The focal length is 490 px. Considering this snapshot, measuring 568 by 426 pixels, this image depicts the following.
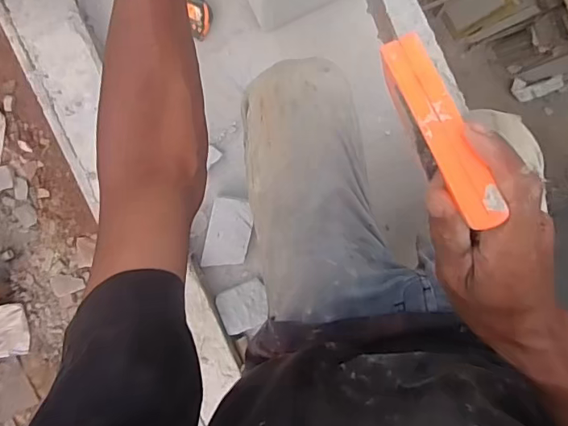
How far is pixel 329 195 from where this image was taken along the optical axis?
1.755ft

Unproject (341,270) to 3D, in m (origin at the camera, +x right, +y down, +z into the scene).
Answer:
(0.061, 0.061, 0.535)

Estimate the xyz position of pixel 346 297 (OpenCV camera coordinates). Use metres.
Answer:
(0.067, 0.089, 0.534)

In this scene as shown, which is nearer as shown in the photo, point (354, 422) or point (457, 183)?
point (457, 183)

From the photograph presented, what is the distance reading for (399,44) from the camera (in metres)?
0.28

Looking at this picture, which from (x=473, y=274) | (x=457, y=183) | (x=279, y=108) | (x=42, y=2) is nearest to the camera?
(x=457, y=183)

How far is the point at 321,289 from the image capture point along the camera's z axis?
21.16 inches

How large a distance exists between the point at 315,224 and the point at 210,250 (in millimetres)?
358

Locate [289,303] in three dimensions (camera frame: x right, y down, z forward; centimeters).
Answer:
(0.6, 10.2, 56.5)

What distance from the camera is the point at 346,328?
536 millimetres

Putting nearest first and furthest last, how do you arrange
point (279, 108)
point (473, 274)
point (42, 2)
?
point (473, 274) < point (279, 108) < point (42, 2)

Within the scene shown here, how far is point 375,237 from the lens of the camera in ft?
1.90

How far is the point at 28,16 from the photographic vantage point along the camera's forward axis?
0.75 meters

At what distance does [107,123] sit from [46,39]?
55.0cm

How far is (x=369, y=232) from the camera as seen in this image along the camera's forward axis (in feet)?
1.88

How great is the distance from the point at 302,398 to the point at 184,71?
243 millimetres

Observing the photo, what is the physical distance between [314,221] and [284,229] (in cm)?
3.7

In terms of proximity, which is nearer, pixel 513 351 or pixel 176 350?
pixel 176 350

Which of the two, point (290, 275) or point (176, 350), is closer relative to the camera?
point (176, 350)

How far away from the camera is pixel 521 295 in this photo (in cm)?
28.8

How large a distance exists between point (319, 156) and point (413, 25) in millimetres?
445

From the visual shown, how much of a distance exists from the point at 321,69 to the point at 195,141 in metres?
0.25

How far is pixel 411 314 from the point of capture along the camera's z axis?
536mm
